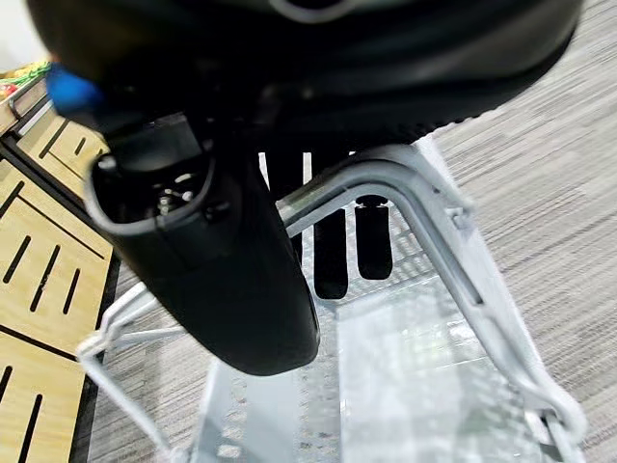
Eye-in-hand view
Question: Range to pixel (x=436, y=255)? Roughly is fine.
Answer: 0.10 m

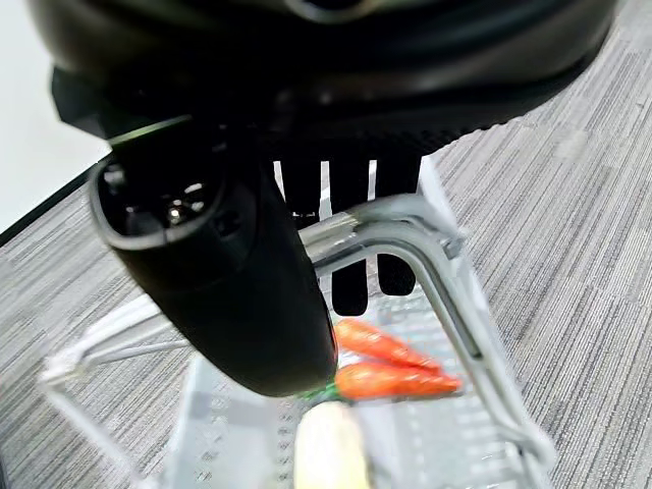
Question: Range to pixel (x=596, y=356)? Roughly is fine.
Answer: 0.54 m

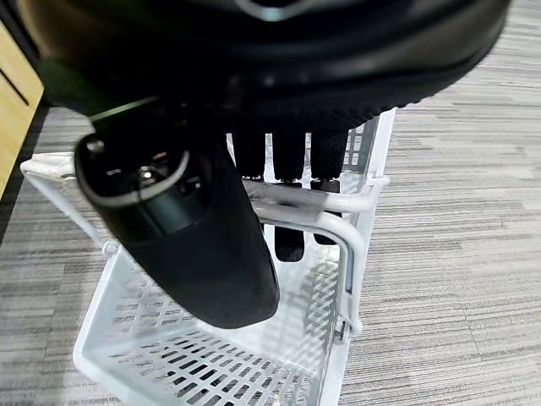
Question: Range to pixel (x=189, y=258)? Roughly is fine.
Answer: 0.07 m

